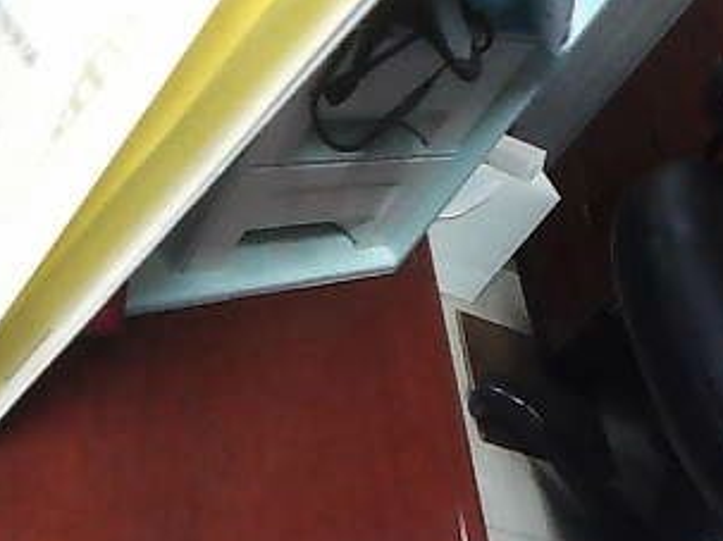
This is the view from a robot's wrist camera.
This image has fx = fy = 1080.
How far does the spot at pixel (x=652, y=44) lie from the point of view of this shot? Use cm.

About 180.5 cm.

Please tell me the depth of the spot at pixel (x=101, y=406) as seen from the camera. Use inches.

About 14.3 in.

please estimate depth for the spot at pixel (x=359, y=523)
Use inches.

About 15.3 in.

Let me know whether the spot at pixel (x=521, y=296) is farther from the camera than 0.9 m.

Yep.

